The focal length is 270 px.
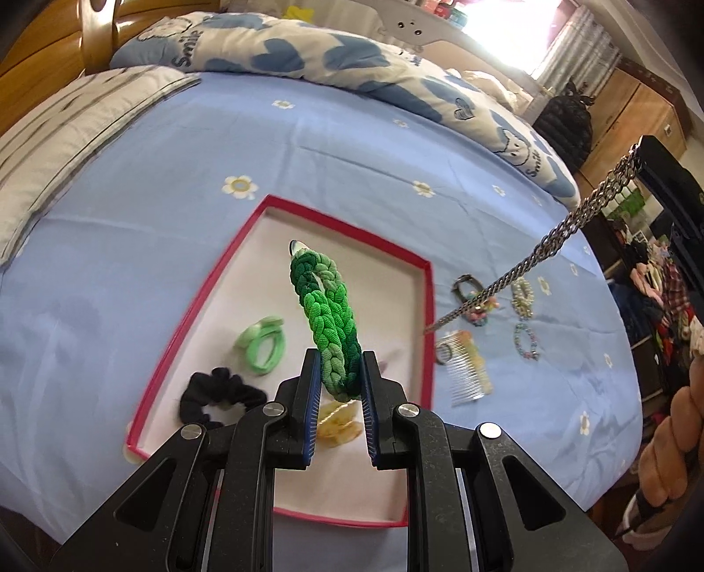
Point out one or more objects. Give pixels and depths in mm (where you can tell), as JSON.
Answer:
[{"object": "red-rimmed white tray", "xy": [352, 233], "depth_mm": 313}, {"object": "black scrunchie", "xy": [216, 396], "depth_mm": 167}, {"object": "comb", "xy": [467, 370], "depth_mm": 275}, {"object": "yellow clip", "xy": [337, 423], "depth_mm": 182}, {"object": "pearl bracelet", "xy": [522, 297]}, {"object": "bead bracelet", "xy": [526, 341]}]

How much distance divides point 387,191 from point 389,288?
0.623 feet

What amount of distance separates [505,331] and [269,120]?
0.540 meters

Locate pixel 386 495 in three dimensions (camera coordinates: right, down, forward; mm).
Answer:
(39, 171, 176)

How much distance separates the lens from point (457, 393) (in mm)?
255

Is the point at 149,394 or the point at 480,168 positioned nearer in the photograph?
the point at 149,394

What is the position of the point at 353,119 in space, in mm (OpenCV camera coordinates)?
(33, -394, 538)

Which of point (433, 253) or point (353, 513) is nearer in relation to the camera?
point (353, 513)

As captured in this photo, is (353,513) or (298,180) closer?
(353,513)

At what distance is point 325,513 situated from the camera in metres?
0.155

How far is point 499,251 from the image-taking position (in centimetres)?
44.5

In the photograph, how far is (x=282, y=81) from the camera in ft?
1.860

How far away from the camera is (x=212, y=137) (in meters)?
0.353

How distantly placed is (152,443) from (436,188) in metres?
0.560

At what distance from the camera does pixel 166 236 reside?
0.791 ft

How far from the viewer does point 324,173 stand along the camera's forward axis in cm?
38.3

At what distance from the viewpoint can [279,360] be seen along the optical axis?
0.215 metres

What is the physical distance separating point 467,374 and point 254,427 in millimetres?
268
